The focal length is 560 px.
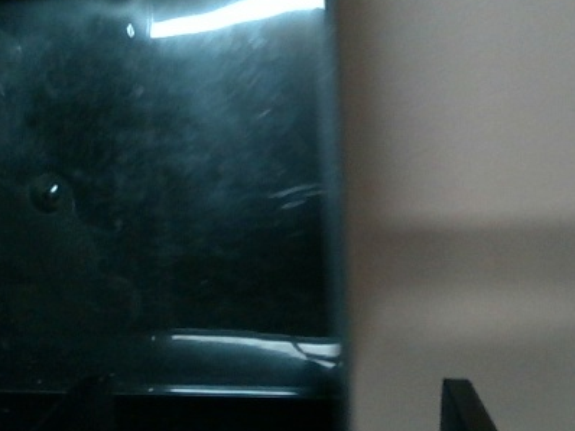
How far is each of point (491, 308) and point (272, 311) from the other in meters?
0.109

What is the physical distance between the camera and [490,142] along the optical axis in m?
0.258

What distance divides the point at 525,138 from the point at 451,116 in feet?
0.117

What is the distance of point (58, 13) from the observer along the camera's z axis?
0.285 m

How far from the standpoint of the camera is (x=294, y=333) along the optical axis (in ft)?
0.943

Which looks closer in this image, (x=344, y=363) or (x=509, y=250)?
(x=344, y=363)

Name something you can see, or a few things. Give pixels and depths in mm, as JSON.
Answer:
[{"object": "wall", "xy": [490, 143], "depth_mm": 258}]

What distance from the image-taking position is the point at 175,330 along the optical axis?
300mm

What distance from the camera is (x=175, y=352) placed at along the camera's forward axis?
0.989 ft

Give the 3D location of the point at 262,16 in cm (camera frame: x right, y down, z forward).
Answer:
(-1.2, -9.6, 26.5)

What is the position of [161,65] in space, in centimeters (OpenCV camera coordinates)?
(-6.3, -7.5, 27.9)

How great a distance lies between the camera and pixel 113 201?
0.297m

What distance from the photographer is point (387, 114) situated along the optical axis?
0.265 metres

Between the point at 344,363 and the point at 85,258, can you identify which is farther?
the point at 85,258

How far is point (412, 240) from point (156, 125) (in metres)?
0.141

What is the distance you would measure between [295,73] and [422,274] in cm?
11.6

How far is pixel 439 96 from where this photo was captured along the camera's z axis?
0.259 m

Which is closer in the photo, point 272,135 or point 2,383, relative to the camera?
point 272,135
